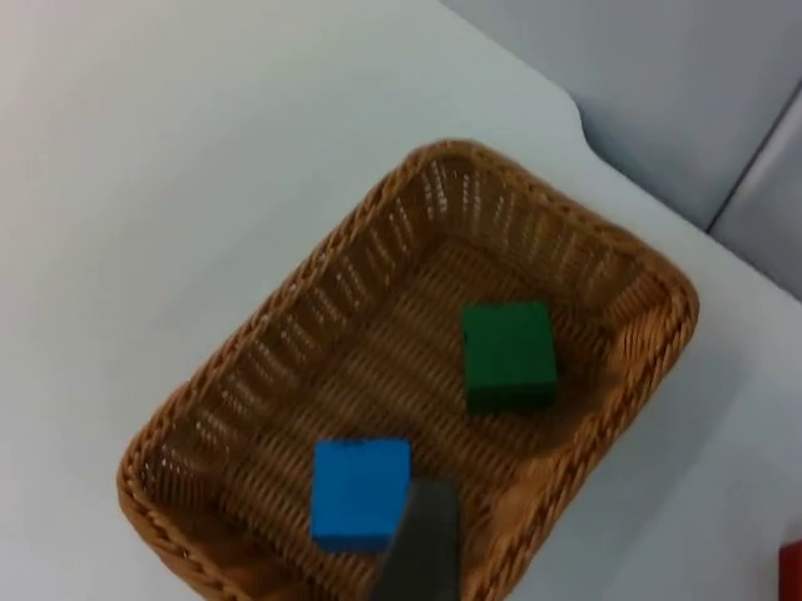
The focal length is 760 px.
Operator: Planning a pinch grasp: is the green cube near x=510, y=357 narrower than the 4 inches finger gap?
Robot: yes
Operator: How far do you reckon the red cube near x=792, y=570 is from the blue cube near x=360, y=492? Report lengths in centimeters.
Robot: 23
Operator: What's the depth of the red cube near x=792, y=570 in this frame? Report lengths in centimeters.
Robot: 40
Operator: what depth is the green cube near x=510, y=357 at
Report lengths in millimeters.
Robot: 412
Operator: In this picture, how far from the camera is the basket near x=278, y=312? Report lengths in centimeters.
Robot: 43
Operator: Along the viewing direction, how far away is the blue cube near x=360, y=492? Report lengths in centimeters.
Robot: 38
